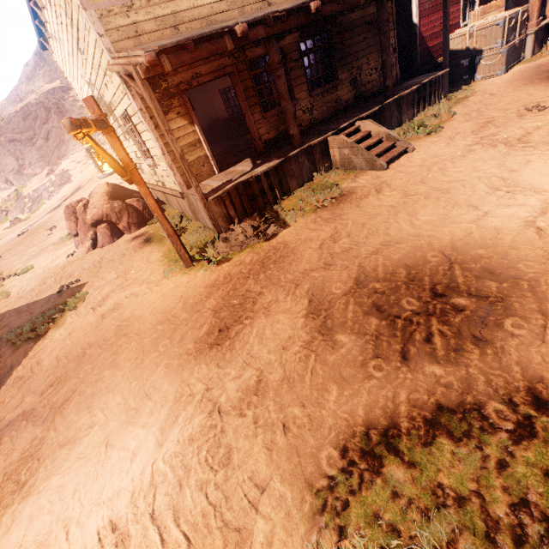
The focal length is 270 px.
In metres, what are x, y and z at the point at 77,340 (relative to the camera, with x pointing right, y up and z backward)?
(-3.79, -1.26, -5.29)

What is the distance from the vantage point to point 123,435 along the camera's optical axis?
10.4 ft

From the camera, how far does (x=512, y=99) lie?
800cm

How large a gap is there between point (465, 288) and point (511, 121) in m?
6.33

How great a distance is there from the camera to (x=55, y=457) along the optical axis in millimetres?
3252

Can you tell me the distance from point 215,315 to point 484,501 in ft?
11.9

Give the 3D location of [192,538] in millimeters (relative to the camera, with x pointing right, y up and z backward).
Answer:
(-654, -2106, -2191)

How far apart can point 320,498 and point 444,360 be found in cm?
167

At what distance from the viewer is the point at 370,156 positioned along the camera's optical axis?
6.95 m

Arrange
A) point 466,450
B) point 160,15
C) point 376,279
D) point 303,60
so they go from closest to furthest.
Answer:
point 466,450 < point 376,279 < point 160,15 < point 303,60

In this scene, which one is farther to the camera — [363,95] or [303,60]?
[363,95]

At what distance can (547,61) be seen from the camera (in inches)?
393

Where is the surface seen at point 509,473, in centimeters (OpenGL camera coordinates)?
(164, -138, -191)

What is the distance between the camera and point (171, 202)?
34.7ft

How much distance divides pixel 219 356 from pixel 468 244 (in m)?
3.79

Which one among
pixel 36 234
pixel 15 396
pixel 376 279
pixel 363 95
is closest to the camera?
pixel 376 279

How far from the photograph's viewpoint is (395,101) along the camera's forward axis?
29.0 feet

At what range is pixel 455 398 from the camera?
2.38m

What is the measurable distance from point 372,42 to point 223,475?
13.2m

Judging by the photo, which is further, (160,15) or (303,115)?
(303,115)

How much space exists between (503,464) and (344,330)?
1736 mm

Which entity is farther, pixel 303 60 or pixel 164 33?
pixel 303 60

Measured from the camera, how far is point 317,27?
859 centimetres
